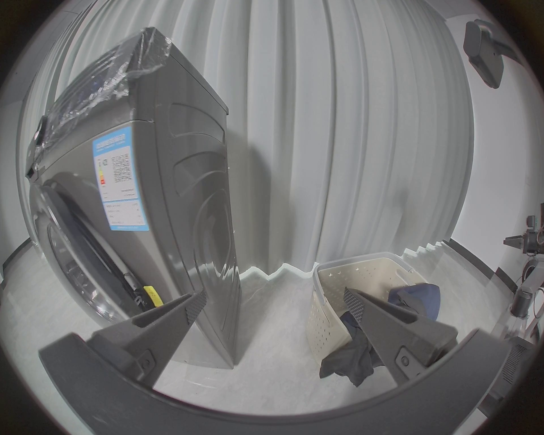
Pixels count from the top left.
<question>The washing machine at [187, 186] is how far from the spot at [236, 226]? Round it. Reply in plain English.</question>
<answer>The washing machine at [187, 186] lies at a distance from the spot at [236, 226] of about 20 inches.</answer>
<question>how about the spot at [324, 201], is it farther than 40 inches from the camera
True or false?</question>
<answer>False.</answer>
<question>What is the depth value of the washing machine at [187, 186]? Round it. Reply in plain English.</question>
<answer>Measured from the camera, the washing machine at [187, 186] is 8 inches away.</answer>
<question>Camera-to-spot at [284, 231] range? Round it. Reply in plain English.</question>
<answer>In camera coordinates, the spot at [284, 231] has a depth of 32 inches.</answer>
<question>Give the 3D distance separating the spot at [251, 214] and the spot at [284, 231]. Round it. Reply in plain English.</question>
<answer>The real-world distance between the spot at [251, 214] and the spot at [284, 231] is approximately 8 inches.</answer>
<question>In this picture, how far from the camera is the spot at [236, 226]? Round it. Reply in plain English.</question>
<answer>Relative to the camera, the spot at [236, 226] sits at a depth of 28 inches.</answer>
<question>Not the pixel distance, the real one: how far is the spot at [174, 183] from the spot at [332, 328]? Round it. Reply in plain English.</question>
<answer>In the real scene, the spot at [174, 183] and the spot at [332, 328] are separated by 18 inches, point to point.</answer>
